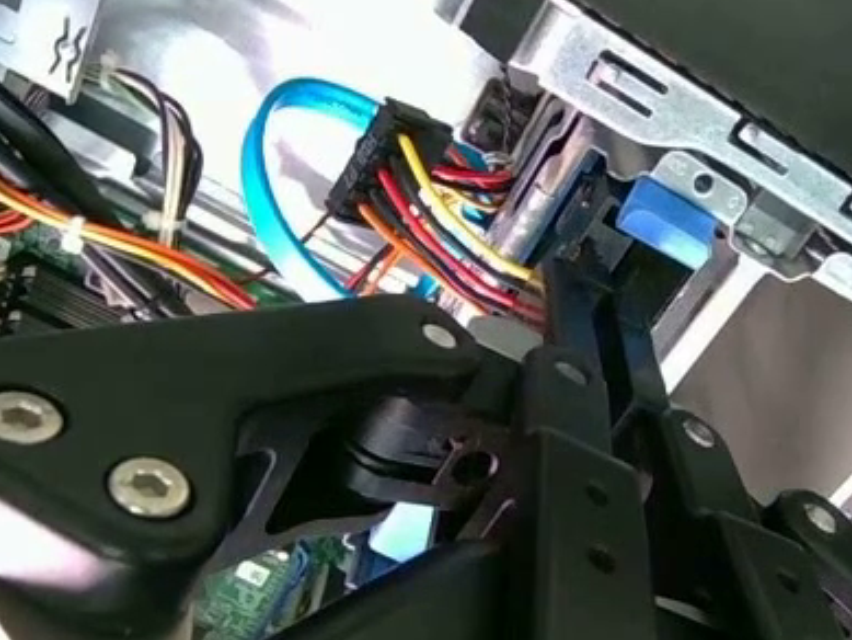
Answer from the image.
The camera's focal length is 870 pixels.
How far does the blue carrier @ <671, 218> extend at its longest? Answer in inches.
Around 0.7 in long.
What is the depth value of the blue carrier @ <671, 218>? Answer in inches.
5.9 in, roughly.
